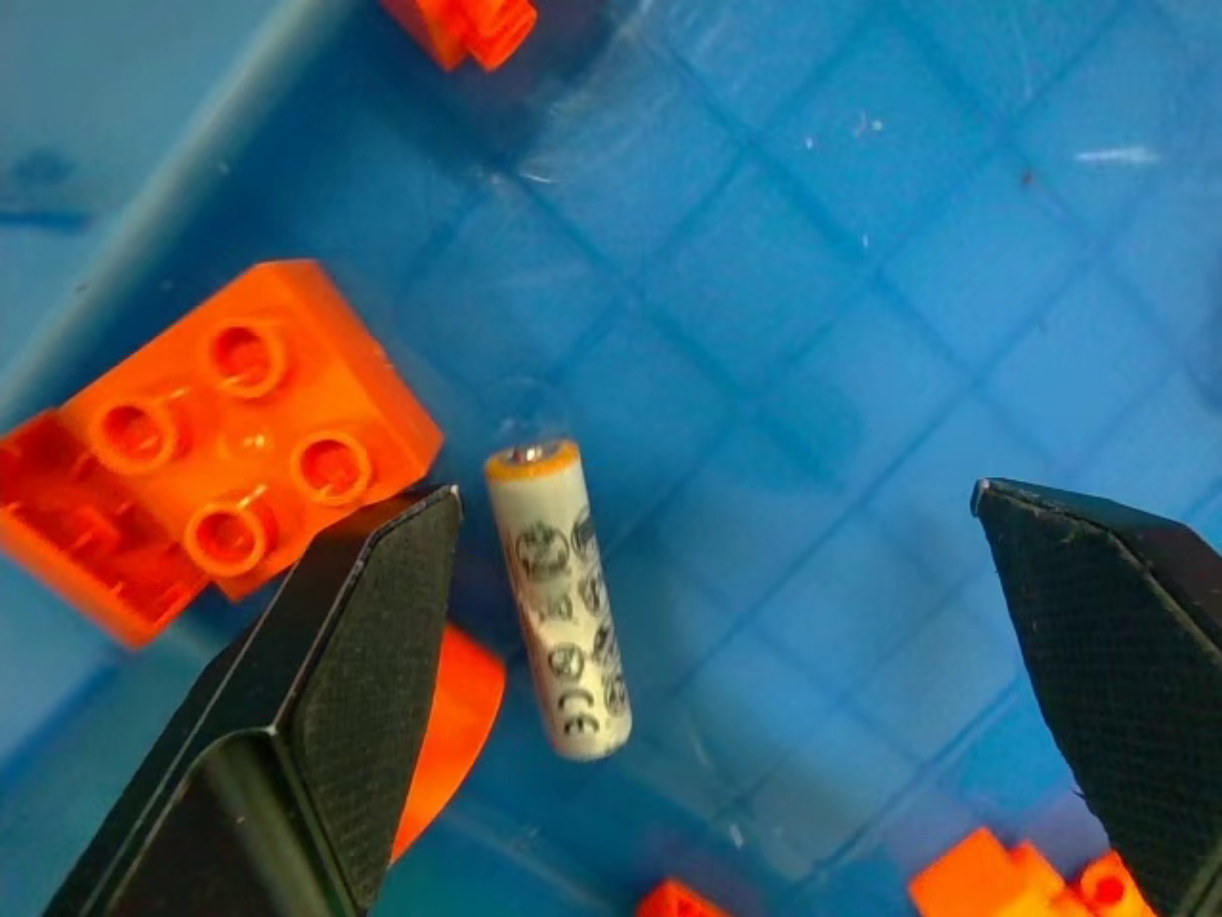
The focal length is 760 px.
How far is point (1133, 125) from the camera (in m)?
0.12
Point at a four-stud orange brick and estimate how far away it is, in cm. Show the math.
Position in the image: (230, 449)
Edges: (130, 356), (278, 572)
Size in pixels = √((278 − 130)² + (572 − 356)²) = 262 px
Real size ≈ 3.0 cm
Distance from the camera = focal length × real size / size in pixels = 760 × 3.0 / 262 = 8.7 cm
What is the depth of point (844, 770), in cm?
14.5
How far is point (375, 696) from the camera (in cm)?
7.2
